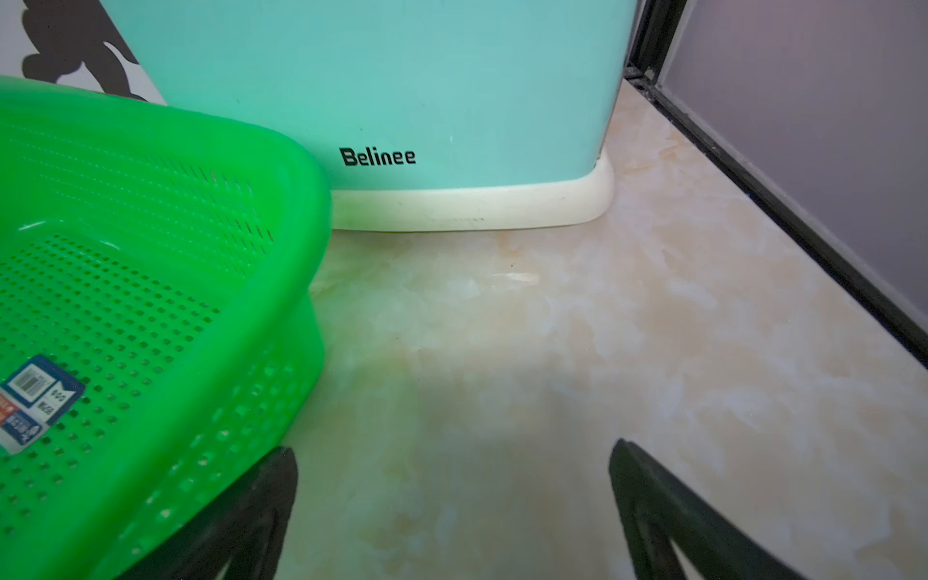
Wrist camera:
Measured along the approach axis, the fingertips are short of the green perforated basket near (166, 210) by 0.118 m.
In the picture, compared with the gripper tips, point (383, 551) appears lower.
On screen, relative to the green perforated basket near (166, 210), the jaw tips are lower.
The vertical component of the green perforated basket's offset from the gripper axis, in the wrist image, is 0.037 m up.
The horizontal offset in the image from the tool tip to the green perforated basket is 0.166 m to the left.
